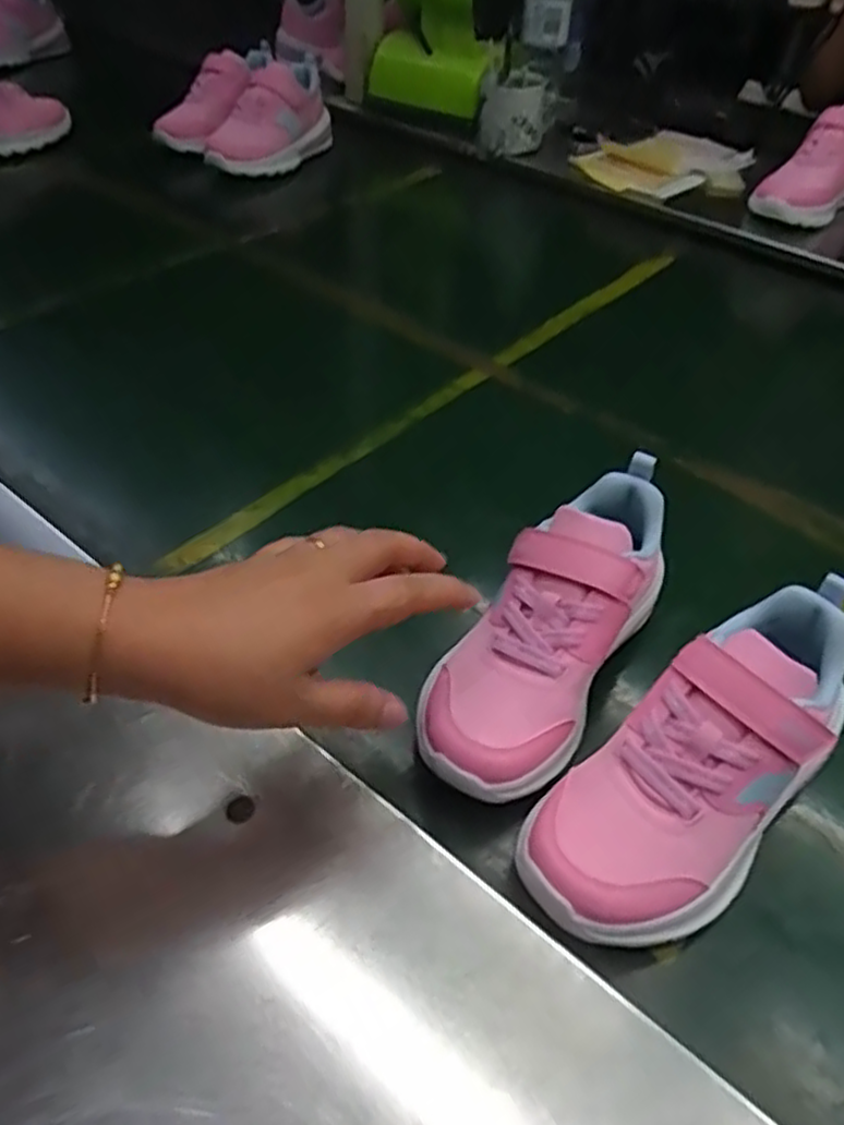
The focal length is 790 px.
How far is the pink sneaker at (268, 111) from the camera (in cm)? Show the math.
Edges: (207, 141), (332, 141)
Physical size across the view ≈ 16.0 cm
Apparent size = 332 - 207 = 125 px
Distance from the camera = focal length * physical size / apparent size = 790 * 16.0 / 125 = 101.1 cm
